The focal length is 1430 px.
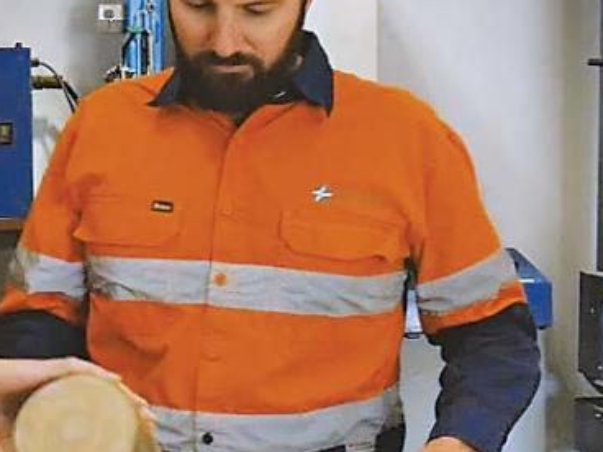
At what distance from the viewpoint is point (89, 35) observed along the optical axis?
3143mm

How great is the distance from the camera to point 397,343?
1691 millimetres

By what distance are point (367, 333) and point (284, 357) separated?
11 centimetres

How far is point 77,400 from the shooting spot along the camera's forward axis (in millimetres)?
1126

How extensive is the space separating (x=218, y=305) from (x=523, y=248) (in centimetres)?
193

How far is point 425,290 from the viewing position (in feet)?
5.54

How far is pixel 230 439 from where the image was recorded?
159cm

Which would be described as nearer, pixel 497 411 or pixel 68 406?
pixel 68 406

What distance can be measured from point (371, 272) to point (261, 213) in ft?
0.47

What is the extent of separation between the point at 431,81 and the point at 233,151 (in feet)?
5.83

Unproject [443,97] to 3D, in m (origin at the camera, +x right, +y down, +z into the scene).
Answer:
(0.33, -0.30, 3.37)

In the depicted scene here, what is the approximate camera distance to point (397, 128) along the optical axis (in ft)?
5.56

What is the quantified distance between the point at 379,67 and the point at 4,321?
180cm

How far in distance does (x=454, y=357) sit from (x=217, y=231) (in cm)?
32

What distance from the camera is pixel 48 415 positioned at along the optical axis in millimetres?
1125

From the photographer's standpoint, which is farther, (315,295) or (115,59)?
(115,59)

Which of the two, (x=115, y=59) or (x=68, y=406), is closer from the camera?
(x=68, y=406)

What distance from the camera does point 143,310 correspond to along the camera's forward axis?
5.30 ft

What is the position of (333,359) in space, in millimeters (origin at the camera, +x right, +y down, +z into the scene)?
(36, 152, 1631)

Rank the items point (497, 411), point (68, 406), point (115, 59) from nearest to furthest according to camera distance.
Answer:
point (68, 406) → point (497, 411) → point (115, 59)

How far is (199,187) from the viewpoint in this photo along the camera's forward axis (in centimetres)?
164

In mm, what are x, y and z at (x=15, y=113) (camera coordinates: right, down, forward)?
(-571, -224, 2829)

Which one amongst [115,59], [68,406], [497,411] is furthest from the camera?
[115,59]
